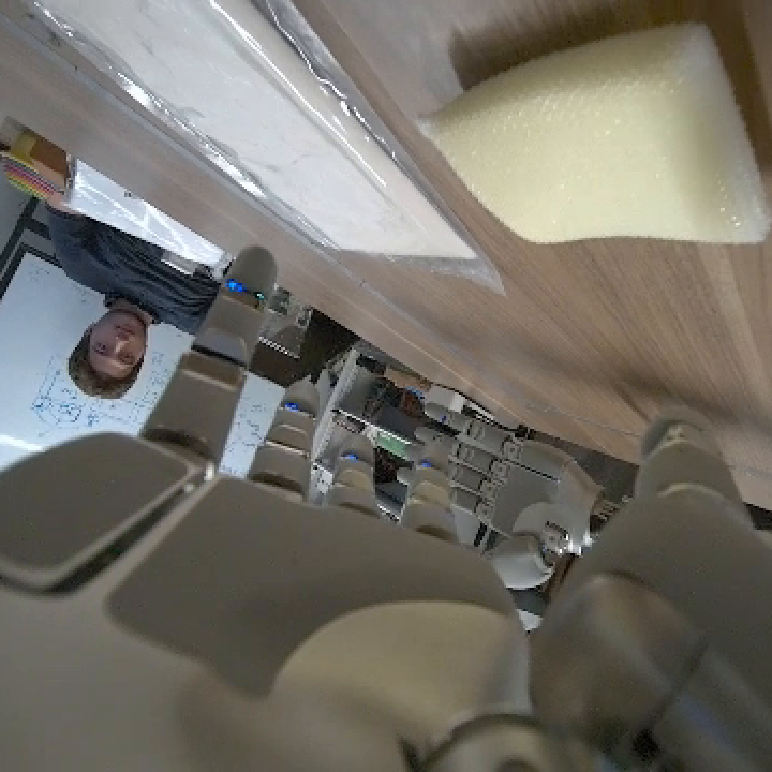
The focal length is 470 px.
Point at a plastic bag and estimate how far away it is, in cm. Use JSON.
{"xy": [251, 108], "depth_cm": 25.1}
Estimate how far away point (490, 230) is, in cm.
27.3
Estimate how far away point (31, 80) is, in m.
0.369
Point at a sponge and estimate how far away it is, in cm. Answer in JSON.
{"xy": [616, 142], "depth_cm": 13.8}
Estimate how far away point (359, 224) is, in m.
0.328
